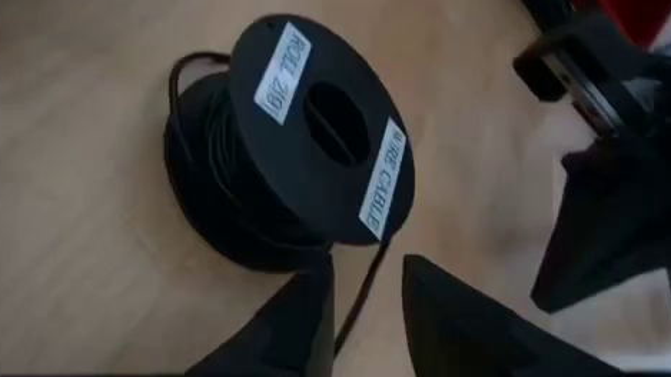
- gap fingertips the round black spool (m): 0.025
